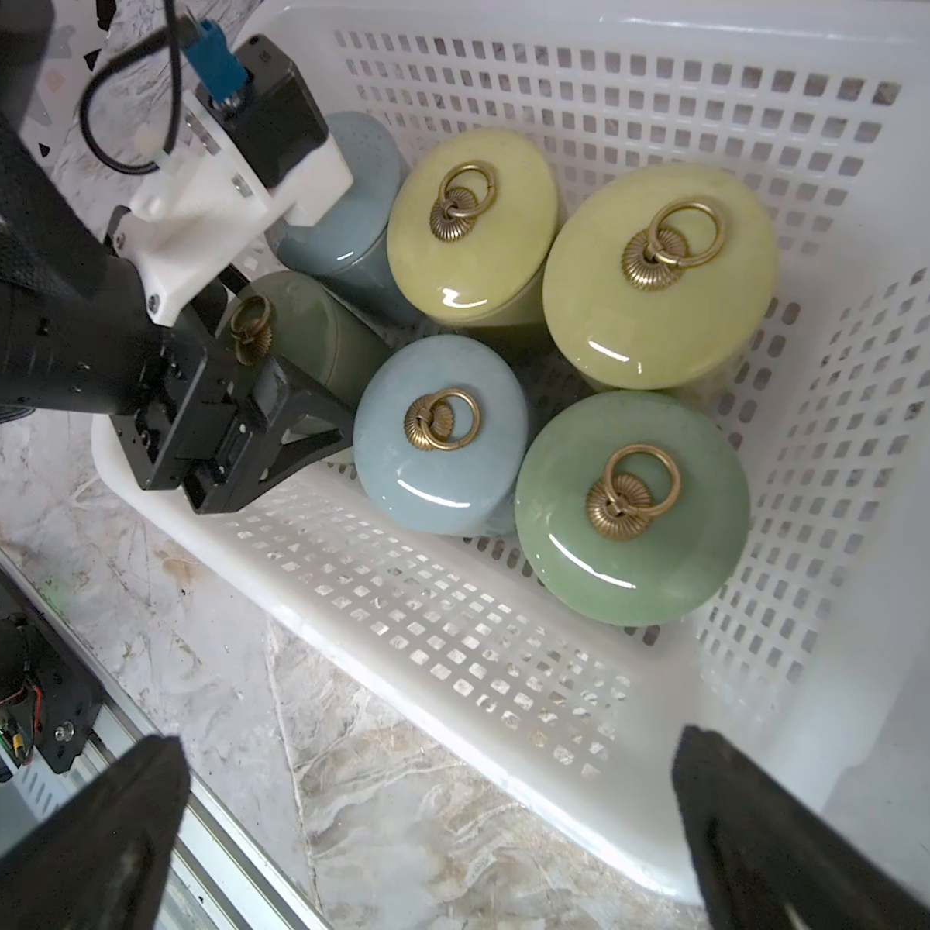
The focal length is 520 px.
Operator: From the wrist camera's view, which side of the yellow canister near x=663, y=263 faces away from the gripper: left or right?
Robot: right
Operator: Would swinging the camera right bring the yellow canister closer to the middle of the image?
Robot: yes
